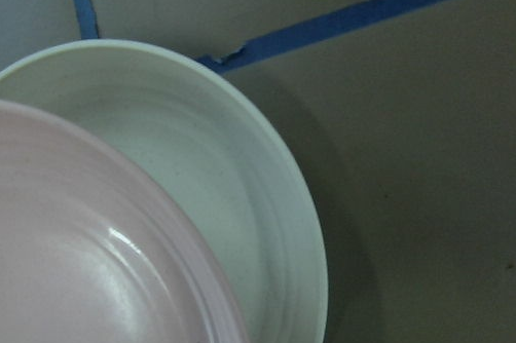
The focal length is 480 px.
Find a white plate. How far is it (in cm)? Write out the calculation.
Location: (223, 193)
Edge pixels: (60, 46), (326, 313)
Span in the image = √((326 − 60)² + (313 − 46)²) = 377 px
Real span ≈ 15.2 cm
Distance from the camera = focal length × real span / span in the image = 480 × 15.2 / 377 = 19.4 cm
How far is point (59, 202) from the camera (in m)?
0.17
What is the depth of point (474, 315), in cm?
18.7
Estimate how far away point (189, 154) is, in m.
0.20
